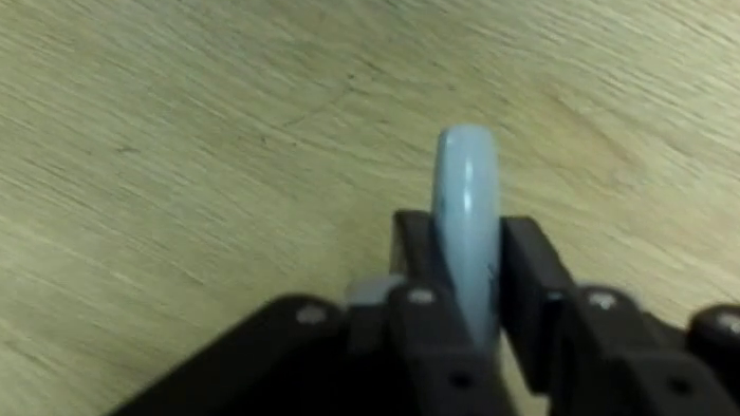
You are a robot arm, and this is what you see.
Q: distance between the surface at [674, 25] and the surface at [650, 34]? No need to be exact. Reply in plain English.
Close to 9 mm.
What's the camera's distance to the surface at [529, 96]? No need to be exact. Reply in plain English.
The depth is 292 mm.
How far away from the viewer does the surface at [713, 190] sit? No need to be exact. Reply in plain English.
About 305 mm from the camera.
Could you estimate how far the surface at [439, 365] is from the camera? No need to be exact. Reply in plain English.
About 102 mm from the camera.
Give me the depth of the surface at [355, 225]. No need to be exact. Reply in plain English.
The depth is 296 mm.
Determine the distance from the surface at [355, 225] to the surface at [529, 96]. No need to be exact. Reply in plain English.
Looks like 80 mm.
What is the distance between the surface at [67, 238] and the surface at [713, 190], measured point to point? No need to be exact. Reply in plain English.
246 mm
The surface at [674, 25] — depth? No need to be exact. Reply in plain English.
I'd say 291 mm.
